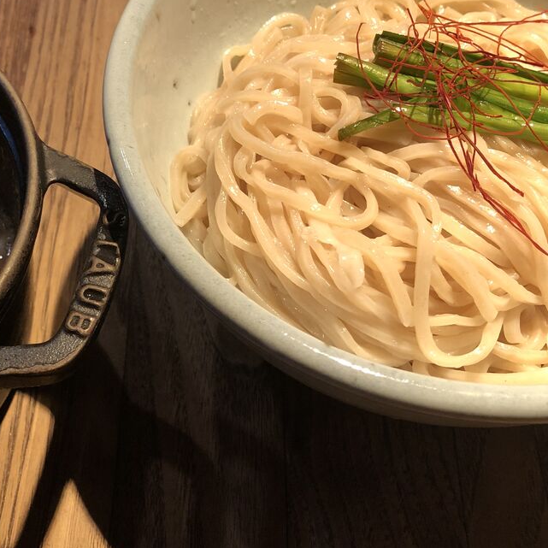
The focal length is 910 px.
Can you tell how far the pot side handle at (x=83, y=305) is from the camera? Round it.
0.25 m
